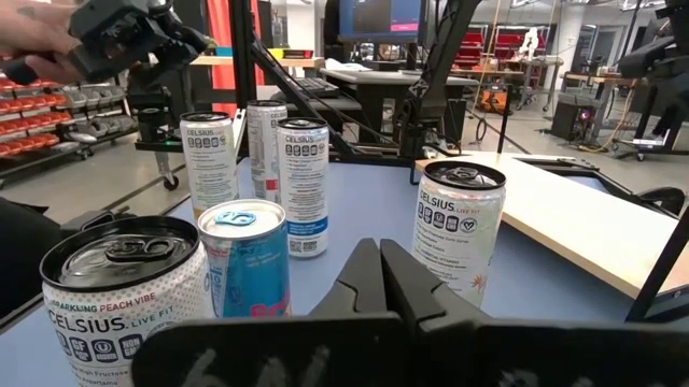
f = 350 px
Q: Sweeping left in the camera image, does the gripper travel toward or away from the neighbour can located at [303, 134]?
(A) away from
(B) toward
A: (B)
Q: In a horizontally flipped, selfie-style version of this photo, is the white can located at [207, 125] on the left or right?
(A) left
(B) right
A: (B)
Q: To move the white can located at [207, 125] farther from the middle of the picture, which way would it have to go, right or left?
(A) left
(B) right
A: (A)
